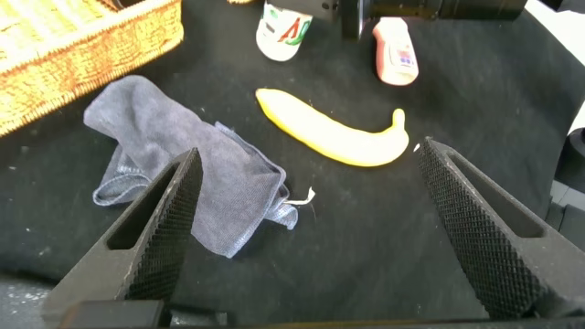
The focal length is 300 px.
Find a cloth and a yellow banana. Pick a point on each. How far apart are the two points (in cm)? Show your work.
Cloth: pixel (225, 177), depth ~ 23.3 cm
Yellow banana: pixel (330, 128), depth ~ 30.4 cm
Offset in the image plane ~ 10.4 cm
Depth offset = 30.4 - 23.3 = 7.1 cm
Total distance = sqrt(offset in the image plane**2 + depth offset**2) = sqrt(10.4**2 + 7.1**2) = 12.6 cm
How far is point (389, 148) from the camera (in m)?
0.323
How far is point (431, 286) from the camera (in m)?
0.305
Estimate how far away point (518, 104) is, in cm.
47.1
